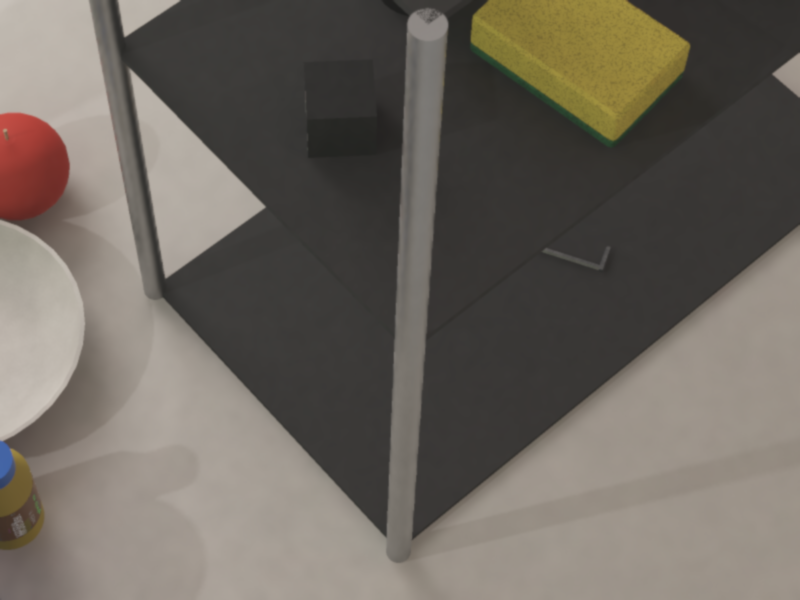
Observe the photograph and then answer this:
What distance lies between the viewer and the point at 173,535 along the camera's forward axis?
4.119ft

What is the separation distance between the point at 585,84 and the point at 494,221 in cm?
8.9

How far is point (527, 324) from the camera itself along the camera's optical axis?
133.0 cm

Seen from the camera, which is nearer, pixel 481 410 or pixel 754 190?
pixel 481 410

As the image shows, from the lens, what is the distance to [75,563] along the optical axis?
4.084 feet

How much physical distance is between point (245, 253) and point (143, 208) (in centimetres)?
13.1

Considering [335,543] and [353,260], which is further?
[335,543]

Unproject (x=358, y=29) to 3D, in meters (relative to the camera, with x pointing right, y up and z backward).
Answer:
(-0.023, 0.153, -1.106)

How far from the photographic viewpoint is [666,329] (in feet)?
4.365

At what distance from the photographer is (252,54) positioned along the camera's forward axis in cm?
109.6

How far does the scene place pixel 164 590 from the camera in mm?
1237

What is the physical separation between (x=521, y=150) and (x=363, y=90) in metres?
0.095

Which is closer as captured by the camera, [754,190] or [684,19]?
[684,19]

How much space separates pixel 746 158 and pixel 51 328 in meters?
0.504

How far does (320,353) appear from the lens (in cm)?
131.6

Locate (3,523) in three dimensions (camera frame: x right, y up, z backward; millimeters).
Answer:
(-245, -138, -1211)

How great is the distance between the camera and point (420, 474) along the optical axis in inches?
50.18
